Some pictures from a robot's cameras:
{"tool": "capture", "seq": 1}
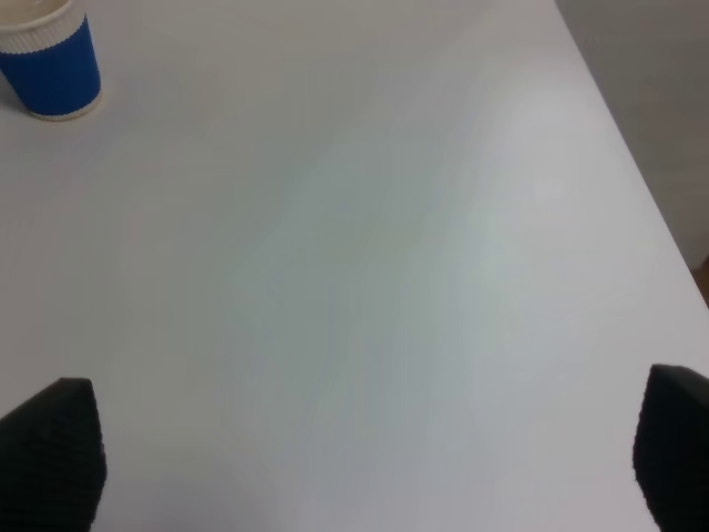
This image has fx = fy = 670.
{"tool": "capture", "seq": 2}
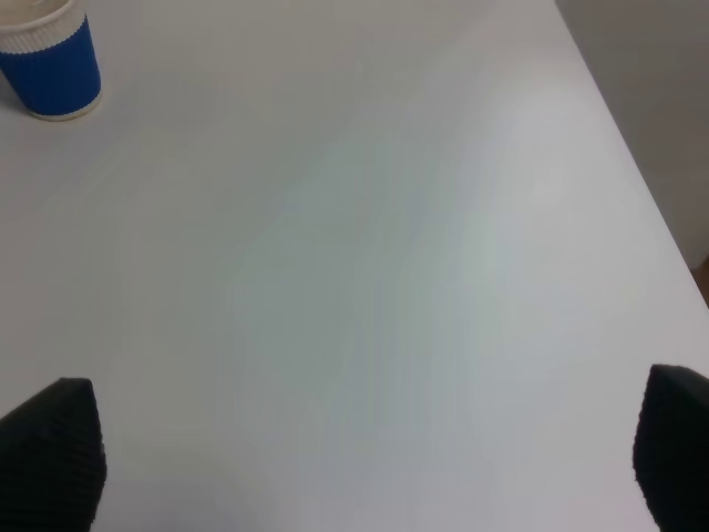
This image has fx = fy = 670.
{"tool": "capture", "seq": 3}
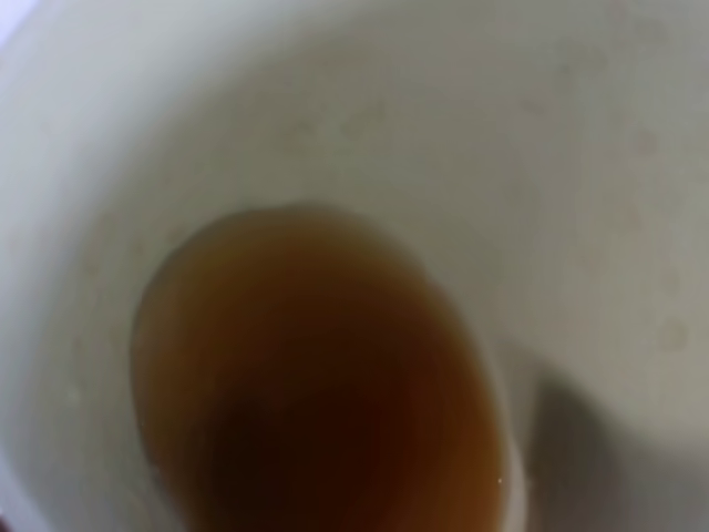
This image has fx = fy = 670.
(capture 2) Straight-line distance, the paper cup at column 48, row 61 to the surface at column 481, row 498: 40 centimeters.
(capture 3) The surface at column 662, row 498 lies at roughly 10 centimeters from the camera.
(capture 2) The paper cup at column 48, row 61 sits 46 centimeters from the camera.
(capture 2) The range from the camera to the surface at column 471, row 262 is 43 centimeters.
